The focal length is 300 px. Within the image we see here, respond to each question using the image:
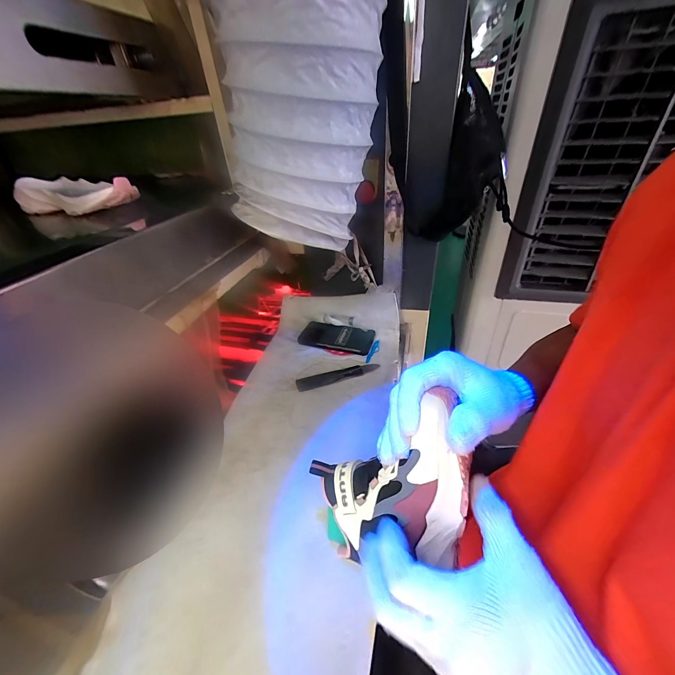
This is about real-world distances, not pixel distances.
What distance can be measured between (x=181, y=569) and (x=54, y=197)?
558mm

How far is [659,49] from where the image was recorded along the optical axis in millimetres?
486

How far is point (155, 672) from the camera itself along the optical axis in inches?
11.49

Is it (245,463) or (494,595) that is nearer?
(494,595)

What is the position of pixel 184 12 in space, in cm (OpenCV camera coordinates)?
(-20.8, -44.1, 41.2)

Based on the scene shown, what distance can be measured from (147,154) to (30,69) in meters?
0.33

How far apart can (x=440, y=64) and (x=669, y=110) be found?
37.7 centimetres

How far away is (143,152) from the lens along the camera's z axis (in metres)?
0.61

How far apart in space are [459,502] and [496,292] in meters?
0.63

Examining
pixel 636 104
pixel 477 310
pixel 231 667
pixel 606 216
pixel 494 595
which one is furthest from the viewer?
pixel 477 310

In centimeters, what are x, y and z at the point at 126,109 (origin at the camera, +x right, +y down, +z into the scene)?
(-33.6, -36.3, 48.4)

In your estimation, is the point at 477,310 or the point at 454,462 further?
the point at 477,310

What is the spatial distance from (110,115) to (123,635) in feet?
2.32

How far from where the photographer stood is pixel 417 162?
0.54 meters

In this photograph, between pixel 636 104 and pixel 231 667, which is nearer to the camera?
pixel 231 667

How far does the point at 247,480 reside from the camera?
1.452 feet

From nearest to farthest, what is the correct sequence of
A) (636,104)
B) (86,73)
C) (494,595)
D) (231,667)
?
(494,595), (231,667), (86,73), (636,104)

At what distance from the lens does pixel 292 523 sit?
1.295 ft

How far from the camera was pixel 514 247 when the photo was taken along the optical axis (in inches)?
26.71

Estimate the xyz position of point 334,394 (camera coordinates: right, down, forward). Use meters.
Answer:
(-0.006, 0.107, 0.570)

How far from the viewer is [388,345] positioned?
0.70m

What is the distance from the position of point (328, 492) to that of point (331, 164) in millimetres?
426

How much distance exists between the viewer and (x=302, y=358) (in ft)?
2.14
